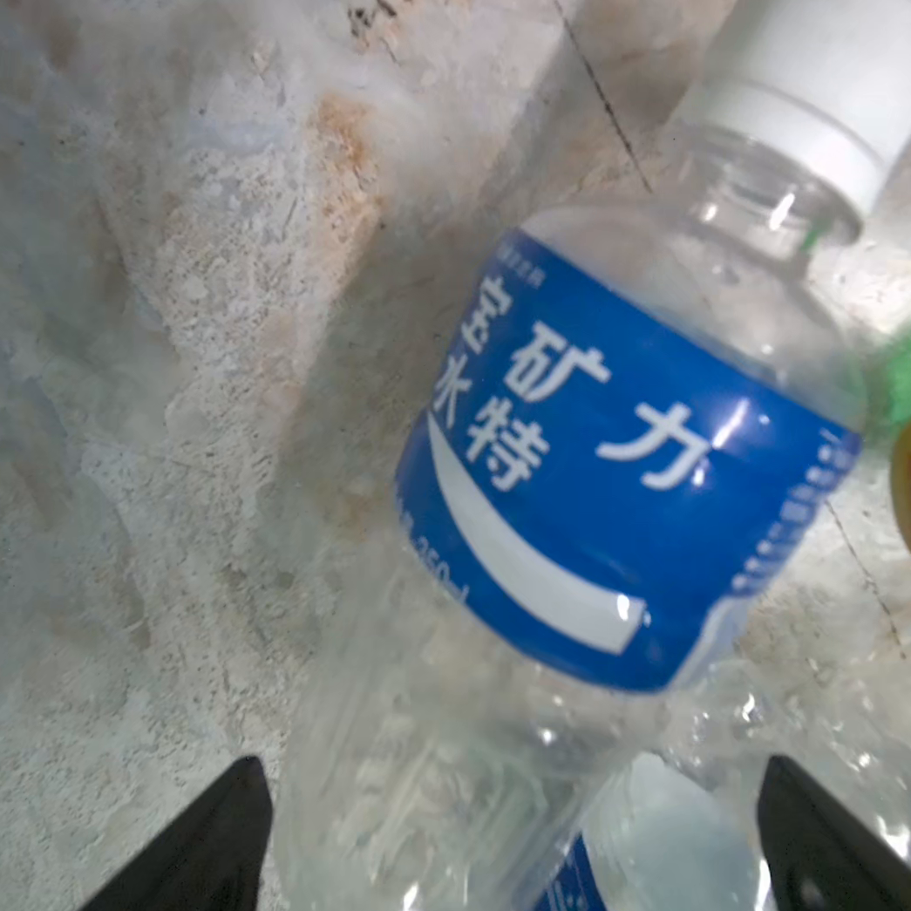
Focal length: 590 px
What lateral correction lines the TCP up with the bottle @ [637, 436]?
That's 16 mm to the right.

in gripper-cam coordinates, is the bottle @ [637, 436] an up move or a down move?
In the picture, up.

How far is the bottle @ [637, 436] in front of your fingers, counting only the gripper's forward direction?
7 mm.

